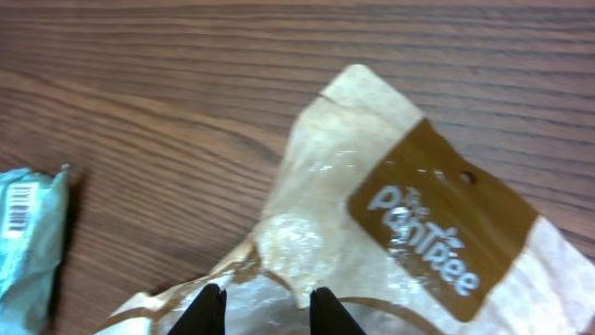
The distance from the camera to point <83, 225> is 0.21 m.
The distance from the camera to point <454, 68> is 0.18 m.
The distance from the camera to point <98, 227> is 0.21 m.
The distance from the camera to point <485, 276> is 0.15 m.
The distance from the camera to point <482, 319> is 0.14 m.
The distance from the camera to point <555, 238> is 0.16 m.
